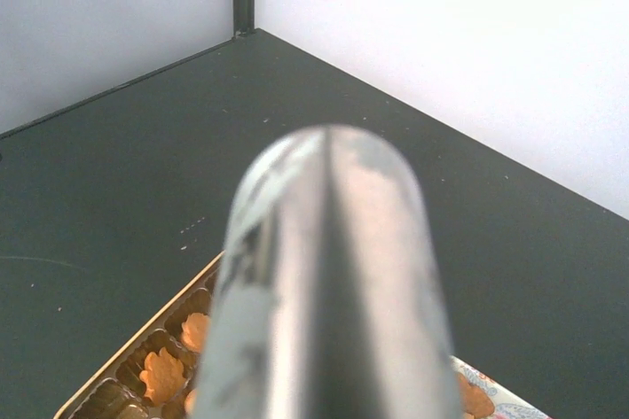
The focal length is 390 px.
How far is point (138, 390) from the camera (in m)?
0.26
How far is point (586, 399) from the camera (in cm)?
32.9
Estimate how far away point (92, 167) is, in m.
0.44
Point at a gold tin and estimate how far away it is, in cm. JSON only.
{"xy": [110, 403], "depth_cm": 26.1}
